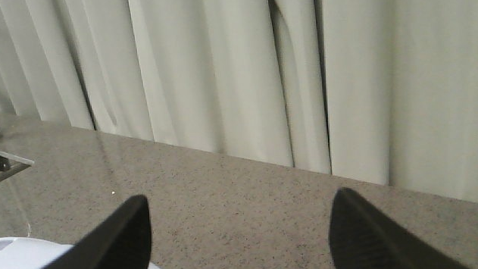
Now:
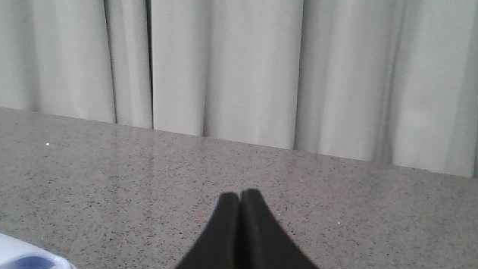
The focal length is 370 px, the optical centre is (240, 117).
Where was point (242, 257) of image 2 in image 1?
on the gripper
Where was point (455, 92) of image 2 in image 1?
out of view
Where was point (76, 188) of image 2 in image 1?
[268, 260]
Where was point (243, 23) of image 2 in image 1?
[438, 59]
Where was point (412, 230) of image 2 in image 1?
out of view
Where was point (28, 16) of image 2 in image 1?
[210, 68]
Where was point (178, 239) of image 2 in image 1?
out of view
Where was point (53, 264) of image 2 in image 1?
out of view
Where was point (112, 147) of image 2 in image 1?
[294, 202]
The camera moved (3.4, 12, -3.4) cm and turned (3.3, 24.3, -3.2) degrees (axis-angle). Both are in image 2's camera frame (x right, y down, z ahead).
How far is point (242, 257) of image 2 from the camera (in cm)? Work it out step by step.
In image 1: it moves with the camera, so can't triangulate
Estimated depth: about 9.3 cm
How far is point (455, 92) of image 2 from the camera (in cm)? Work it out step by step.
In image 1: out of view, so can't triangulate
Estimated depth: about 56.4 cm
